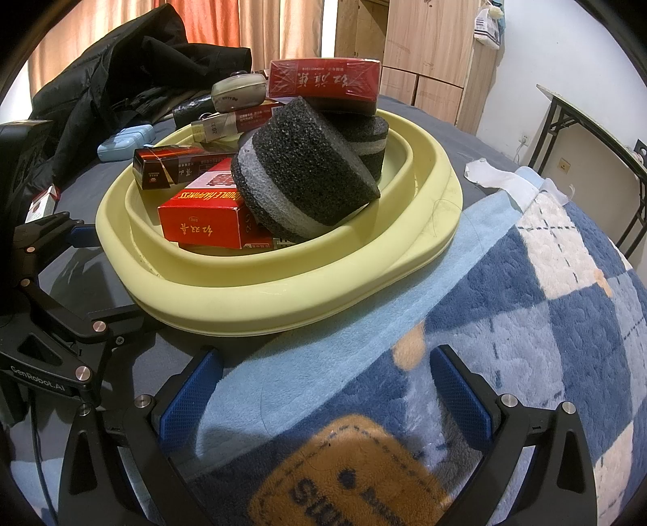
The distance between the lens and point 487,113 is 1233 mm.
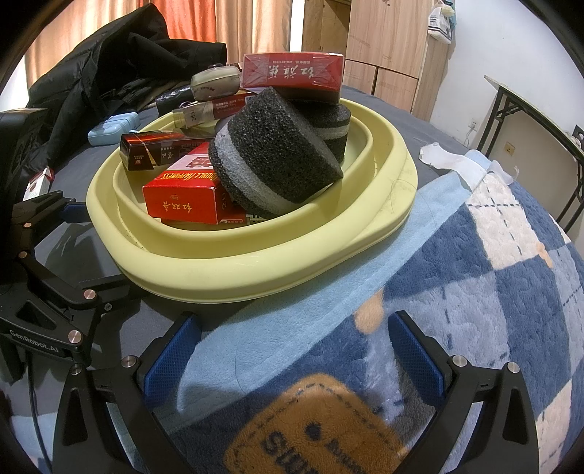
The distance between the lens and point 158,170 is 164 mm.
